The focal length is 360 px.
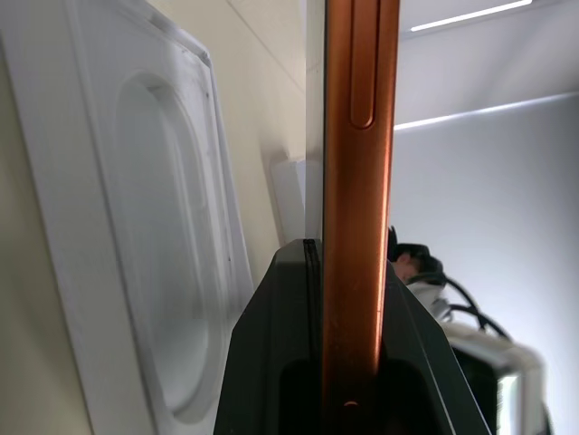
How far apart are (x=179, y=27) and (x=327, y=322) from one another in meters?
0.192

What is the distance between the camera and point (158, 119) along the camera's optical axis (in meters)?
0.164

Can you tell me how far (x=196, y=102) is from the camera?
0.664ft

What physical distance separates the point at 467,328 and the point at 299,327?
156 millimetres

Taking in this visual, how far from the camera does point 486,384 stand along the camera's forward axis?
0.163m

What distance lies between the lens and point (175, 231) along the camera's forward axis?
166 millimetres

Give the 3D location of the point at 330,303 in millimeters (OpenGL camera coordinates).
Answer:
(6, -13, -57)

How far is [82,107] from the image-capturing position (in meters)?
0.115

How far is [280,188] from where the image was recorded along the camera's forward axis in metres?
0.365

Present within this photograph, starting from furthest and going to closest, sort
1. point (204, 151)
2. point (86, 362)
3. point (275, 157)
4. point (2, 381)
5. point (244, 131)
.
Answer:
point (275, 157) → point (244, 131) → point (204, 151) → point (86, 362) → point (2, 381)

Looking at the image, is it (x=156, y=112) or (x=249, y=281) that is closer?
(x=156, y=112)

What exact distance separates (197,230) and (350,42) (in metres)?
0.146

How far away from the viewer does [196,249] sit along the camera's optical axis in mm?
182

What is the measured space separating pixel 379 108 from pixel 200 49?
0.191 meters

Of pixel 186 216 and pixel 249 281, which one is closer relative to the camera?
pixel 186 216

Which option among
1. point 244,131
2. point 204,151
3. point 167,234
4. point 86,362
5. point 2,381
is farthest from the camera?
point 244,131

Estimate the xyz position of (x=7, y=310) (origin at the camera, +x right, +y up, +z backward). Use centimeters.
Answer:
(-6.9, -2.2, -8.6)

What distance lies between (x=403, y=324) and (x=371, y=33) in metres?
0.050

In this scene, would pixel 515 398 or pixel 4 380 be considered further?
pixel 515 398

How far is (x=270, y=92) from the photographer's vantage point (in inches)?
15.73

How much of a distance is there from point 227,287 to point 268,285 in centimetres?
14.1

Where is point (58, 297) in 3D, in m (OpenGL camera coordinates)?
(-0.066, -0.022, -0.100)

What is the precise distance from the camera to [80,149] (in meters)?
0.113
